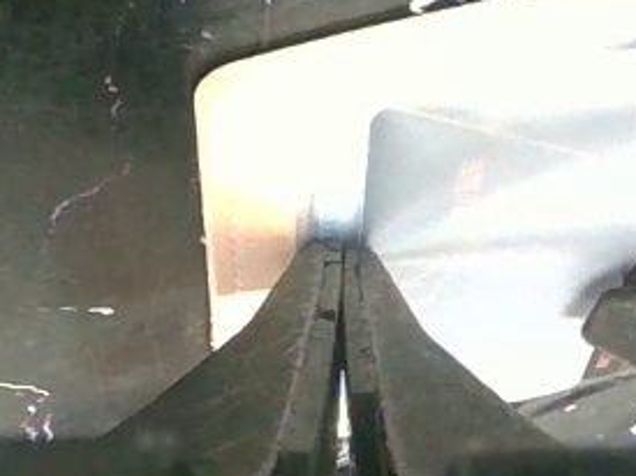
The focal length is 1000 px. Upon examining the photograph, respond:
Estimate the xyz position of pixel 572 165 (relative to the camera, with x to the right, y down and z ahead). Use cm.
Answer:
(3.7, -1.1, 14.4)

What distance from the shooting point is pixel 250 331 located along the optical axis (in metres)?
0.108

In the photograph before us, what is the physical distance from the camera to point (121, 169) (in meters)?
0.120

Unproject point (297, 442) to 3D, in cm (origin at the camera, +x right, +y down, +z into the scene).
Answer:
(-0.2, 1.6, 8.1)

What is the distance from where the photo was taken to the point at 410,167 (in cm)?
13.5

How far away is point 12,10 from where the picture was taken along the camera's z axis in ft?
0.309

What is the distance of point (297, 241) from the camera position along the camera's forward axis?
14.1 cm

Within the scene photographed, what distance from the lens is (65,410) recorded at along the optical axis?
164 millimetres

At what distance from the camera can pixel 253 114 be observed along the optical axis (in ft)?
0.385

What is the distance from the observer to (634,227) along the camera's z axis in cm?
15.9

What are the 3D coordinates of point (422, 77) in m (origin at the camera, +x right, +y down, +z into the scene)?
(0.013, -0.020, 0.123)

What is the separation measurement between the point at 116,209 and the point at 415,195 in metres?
0.041

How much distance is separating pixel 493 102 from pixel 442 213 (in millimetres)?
21

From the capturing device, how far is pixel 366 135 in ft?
0.418
